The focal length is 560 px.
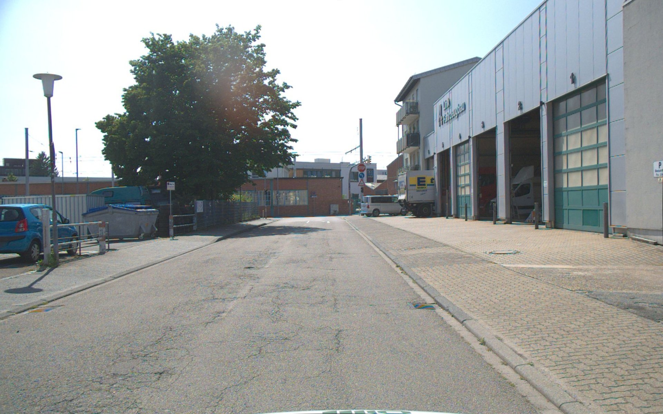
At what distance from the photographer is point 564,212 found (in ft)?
69.4

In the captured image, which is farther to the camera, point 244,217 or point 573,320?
point 244,217

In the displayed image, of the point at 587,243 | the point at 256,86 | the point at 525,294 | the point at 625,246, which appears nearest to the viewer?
the point at 525,294

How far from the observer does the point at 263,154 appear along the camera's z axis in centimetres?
3521

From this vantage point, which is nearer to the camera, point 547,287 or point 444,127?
point 547,287

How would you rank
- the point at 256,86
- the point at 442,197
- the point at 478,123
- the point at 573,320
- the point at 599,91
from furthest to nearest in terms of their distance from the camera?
the point at 442,197 > the point at 256,86 > the point at 478,123 > the point at 599,91 > the point at 573,320

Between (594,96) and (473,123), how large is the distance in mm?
14496

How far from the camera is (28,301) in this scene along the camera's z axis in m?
9.47

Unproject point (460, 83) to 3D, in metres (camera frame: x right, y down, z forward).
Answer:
(7.96, -7.38, 35.84)

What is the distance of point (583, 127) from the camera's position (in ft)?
63.6

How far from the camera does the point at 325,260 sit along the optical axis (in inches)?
601

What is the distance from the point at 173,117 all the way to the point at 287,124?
8200 mm

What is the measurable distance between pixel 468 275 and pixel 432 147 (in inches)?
1403

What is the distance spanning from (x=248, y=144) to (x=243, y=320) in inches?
1097

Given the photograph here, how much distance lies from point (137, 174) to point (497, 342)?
32.6 meters

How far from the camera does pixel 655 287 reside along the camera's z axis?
8.96 m

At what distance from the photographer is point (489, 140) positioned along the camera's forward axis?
147ft

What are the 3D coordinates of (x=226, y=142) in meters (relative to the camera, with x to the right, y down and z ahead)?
(-6.56, -3.46, 32.96)

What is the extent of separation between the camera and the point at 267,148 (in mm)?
34667

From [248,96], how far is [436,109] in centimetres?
1487

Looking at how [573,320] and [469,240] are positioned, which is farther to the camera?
[469,240]

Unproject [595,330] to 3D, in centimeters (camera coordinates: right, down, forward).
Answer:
(287, 134, 620)

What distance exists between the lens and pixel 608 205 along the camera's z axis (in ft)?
57.7
